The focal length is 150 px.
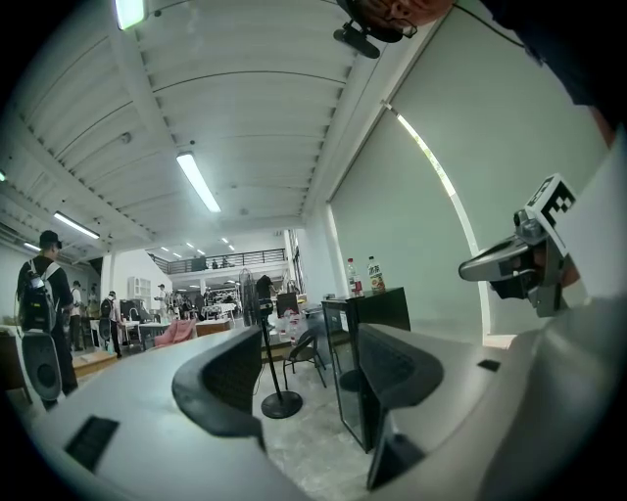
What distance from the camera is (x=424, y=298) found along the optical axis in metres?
1.00

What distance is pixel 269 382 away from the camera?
60.27 inches

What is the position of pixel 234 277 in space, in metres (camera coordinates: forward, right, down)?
(4.033, -2.215, 0.707)

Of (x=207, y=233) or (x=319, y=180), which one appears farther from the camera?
(x=207, y=233)

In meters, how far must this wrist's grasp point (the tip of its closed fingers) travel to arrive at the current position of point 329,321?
0.90

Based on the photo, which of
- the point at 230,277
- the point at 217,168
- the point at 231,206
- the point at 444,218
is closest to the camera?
the point at 444,218

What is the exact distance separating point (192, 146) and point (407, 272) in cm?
268.7

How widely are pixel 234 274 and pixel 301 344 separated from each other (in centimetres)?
336.0

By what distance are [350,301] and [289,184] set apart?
2.33 metres

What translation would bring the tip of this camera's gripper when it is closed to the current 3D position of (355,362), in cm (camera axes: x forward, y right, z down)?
(53.1, 22.1, 50.7)

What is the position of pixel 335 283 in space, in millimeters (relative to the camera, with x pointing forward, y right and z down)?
(2232, 384, 462)

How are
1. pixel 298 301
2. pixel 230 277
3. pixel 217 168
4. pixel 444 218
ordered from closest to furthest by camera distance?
pixel 444 218 < pixel 217 168 < pixel 230 277 < pixel 298 301

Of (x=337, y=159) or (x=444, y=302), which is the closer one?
(x=444, y=302)

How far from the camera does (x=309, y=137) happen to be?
160.1 cm

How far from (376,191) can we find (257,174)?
173.2 cm

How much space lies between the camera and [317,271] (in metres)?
3.03

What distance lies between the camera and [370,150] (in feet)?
4.40

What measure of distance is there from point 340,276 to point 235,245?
3566 millimetres

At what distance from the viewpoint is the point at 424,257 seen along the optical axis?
3.232 ft

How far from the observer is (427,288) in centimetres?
97.2

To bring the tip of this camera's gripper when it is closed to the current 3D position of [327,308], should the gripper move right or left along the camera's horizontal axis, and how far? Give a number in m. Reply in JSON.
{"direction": "right", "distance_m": 0.104}

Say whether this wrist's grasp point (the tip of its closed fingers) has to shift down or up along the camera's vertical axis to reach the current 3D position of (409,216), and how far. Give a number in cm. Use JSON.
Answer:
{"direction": "up", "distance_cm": 35.7}

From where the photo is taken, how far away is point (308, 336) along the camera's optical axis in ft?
6.17

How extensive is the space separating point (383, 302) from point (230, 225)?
341.7 cm

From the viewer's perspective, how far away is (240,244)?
4478 millimetres

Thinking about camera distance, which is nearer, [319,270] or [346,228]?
[346,228]

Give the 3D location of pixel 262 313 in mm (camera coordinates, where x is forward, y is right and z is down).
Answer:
(1271, -444, 555)
